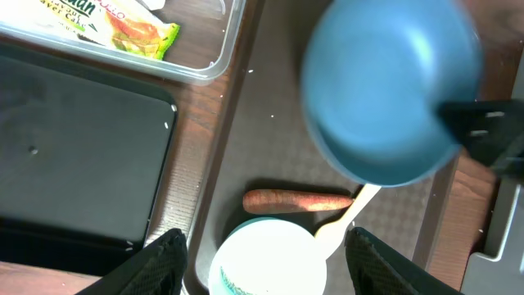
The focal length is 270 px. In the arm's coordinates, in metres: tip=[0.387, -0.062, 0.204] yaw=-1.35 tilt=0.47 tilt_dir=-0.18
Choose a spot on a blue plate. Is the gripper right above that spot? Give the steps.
Blue plate: pixel (394, 60)
Where the gripper would land: (226, 172)
Gap right in the image ≈ 0.184 m
Gap up in the image ≈ 0.129 m
Image right, in the arm's axes = (cos(yaw), sin(yaw)) = (cos(-1.35), sin(-1.35)) = (0.219, -0.976)
Image up, in the arm's axes = (-sin(yaw), cos(yaw)) = (0.976, 0.219)
Move = gap right · image right + gap up · image up = 0.184 · (0.219, -0.976) + 0.129 · (0.976, 0.219) = (0.166, -0.151) m
Goal = tip + move = (0.387, -0.062) + (0.166, -0.151) = (0.553, -0.213) m
Distance to move = √(0.166² + (-0.151)²) = 0.224 m
Lined up (within 0.02 m)? 0.224 ≥ 0.02, so no
